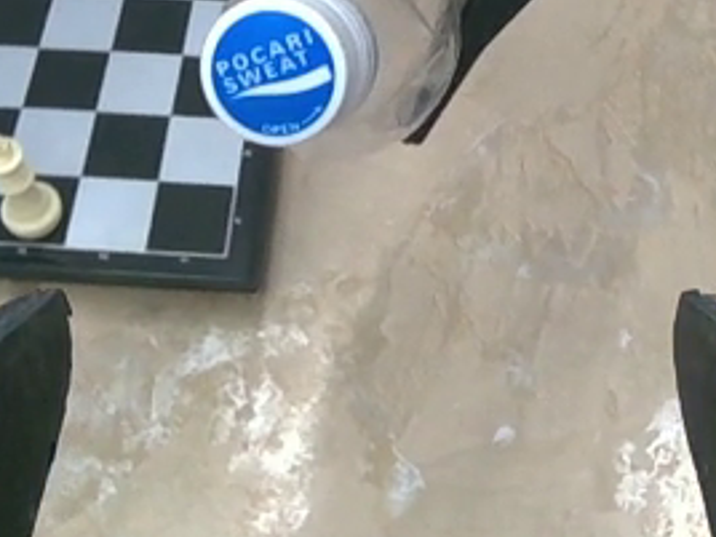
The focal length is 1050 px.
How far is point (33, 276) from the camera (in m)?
0.448
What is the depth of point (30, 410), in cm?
13.1
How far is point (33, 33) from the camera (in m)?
0.515
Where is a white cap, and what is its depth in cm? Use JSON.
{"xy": [292, 52], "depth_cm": 20.2}
